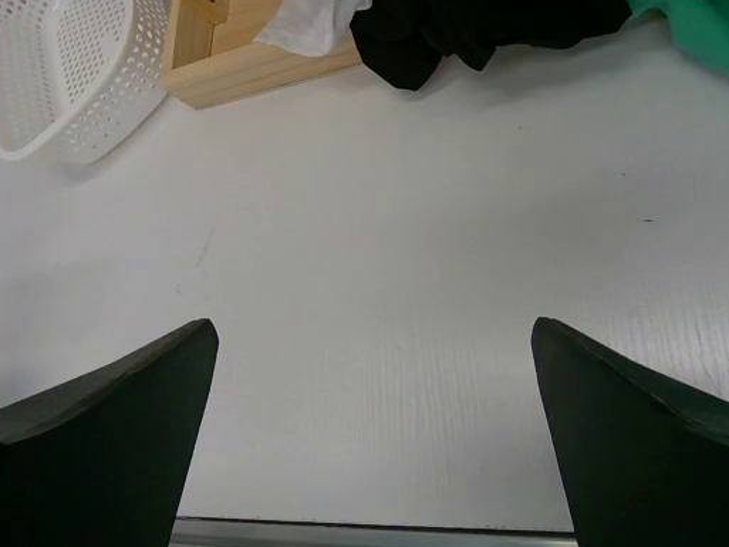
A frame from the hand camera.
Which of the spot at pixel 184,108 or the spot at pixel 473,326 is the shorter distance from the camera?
the spot at pixel 473,326

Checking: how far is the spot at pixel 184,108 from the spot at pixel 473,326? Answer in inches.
15.7 inches

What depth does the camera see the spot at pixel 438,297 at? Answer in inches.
15.8 inches

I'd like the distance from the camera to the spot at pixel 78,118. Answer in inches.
21.6 inches

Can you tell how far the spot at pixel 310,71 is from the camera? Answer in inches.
19.4 inches

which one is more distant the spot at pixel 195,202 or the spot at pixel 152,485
the spot at pixel 195,202

